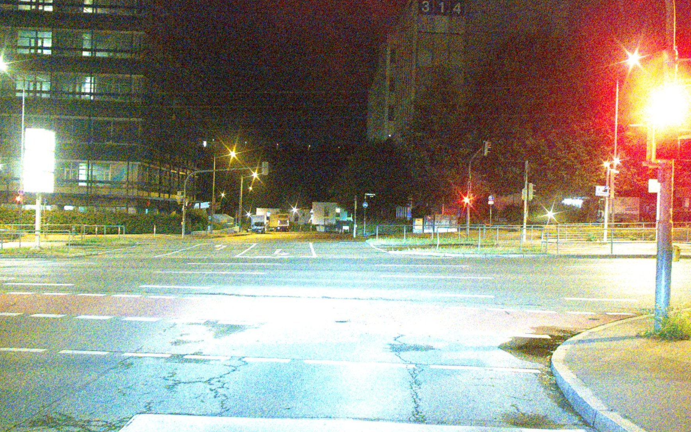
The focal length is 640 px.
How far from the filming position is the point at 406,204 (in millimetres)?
65043

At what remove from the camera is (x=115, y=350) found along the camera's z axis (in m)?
7.26

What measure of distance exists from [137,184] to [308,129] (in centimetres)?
3207

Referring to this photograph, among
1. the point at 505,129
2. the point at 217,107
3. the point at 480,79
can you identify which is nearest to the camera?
the point at 217,107

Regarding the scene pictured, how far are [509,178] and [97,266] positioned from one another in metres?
40.1

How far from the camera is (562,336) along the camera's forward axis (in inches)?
348

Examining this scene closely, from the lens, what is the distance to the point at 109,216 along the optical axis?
5430 cm

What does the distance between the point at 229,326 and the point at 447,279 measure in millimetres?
8413

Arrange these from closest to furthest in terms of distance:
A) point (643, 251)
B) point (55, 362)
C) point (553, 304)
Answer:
1. point (55, 362)
2. point (553, 304)
3. point (643, 251)

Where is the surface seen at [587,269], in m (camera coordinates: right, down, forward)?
(7.23, 1.52, 18.97)

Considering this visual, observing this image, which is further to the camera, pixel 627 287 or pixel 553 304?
pixel 627 287

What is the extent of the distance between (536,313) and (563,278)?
626 centimetres

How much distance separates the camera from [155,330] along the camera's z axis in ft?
27.9

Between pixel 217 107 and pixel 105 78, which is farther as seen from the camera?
pixel 105 78

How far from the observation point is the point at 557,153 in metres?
52.5

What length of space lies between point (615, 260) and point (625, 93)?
33437mm

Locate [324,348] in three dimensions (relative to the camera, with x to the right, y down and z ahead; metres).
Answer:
(-0.25, 1.53, 7.71)

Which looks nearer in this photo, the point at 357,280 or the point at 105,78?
the point at 357,280

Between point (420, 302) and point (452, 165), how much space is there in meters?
41.8

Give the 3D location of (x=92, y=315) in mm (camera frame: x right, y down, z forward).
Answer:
(-3814, 1434, 9621)

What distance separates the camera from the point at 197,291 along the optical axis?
42.6 feet

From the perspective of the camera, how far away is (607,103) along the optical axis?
164 ft

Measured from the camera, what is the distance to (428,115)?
53.1m
